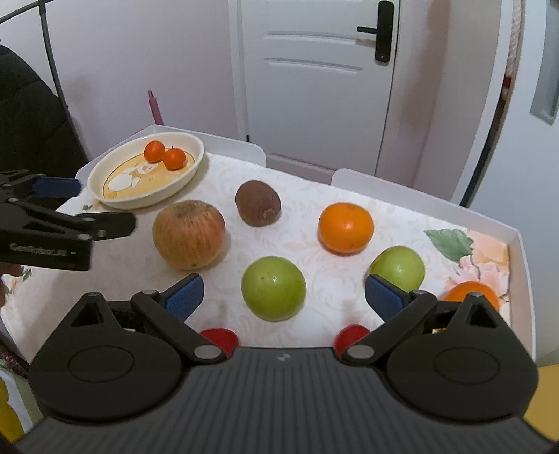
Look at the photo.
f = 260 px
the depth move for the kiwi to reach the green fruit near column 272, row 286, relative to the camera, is closer
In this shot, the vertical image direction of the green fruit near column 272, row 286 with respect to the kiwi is down.
